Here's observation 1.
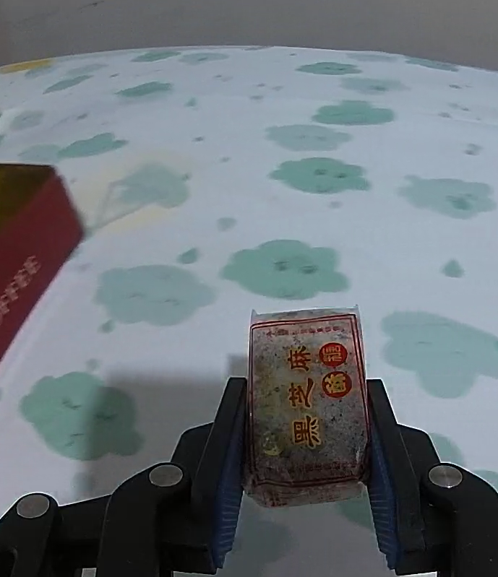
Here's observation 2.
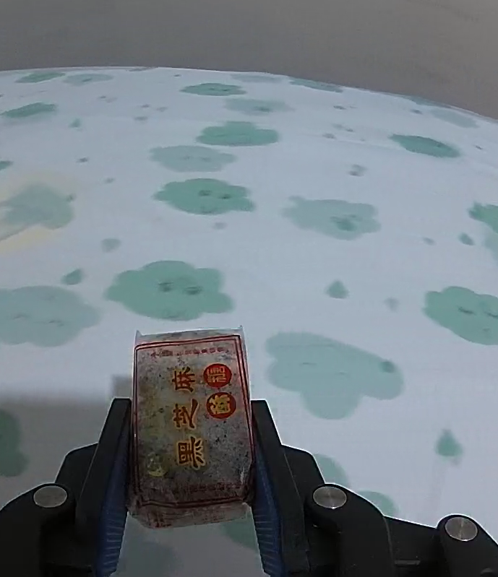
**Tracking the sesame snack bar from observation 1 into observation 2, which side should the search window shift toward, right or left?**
left

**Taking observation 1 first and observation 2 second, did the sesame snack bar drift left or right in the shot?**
left

